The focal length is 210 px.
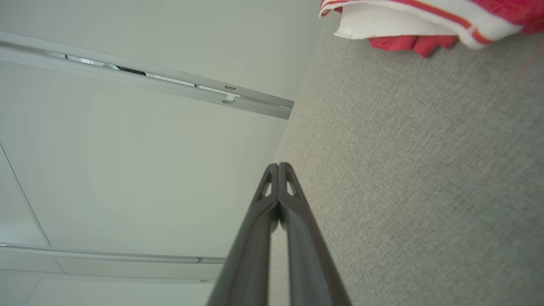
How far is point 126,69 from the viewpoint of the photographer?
59.9 cm

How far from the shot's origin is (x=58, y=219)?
83.2 cm

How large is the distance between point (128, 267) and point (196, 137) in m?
0.89

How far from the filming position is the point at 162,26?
55.9 cm

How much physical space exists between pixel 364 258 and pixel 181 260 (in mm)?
1208

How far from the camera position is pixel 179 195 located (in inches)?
34.43

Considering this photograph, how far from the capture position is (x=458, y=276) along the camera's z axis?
11.1 cm

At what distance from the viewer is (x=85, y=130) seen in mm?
655

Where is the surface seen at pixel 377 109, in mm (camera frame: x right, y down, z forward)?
(92, -38, 184)

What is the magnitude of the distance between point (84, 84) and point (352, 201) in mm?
775

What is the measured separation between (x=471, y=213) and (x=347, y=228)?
0.333ft

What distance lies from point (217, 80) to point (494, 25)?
26.11 inches

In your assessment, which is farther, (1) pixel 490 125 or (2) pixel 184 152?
(2) pixel 184 152

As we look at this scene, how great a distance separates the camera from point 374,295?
159mm

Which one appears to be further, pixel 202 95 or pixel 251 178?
pixel 251 178

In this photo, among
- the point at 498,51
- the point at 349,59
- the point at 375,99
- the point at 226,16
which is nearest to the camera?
the point at 498,51

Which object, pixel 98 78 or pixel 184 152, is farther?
pixel 184 152

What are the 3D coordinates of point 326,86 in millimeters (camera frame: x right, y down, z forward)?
(73, -90, 284)

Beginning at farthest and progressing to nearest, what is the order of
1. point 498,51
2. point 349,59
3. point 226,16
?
point 226,16, point 349,59, point 498,51

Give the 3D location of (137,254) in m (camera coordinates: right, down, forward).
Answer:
(-0.684, 0.519, 1.037)

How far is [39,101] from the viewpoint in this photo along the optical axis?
0.58 meters

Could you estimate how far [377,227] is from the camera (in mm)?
165
